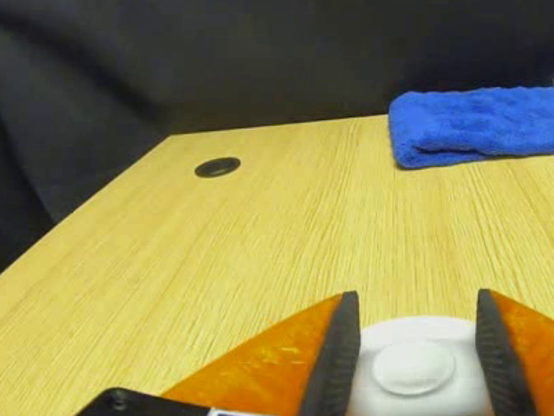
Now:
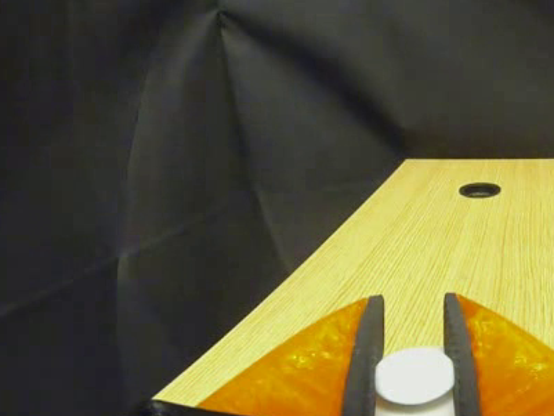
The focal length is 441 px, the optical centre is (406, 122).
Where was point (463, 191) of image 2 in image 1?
[200, 170]
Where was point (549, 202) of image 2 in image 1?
[283, 178]
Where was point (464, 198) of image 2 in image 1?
[197, 178]
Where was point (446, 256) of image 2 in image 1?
[136, 253]
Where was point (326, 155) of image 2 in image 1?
[86, 142]
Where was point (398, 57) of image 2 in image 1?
[133, 27]
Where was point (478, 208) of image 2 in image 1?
[204, 189]
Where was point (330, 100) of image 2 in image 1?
[78, 82]
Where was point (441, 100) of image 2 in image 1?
[181, 69]
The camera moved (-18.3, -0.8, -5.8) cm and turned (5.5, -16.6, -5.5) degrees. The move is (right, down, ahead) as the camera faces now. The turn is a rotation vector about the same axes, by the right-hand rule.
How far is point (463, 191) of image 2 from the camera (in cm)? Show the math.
Match in image 1: (200, 170)
Lens distortion: too large to triangulate
Depth by eye ≈ 58.7 cm
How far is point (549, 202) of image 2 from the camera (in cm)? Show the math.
Match in image 1: (283, 178)
Lens distortion: too large to triangulate
Depth by eye ≈ 52.3 cm
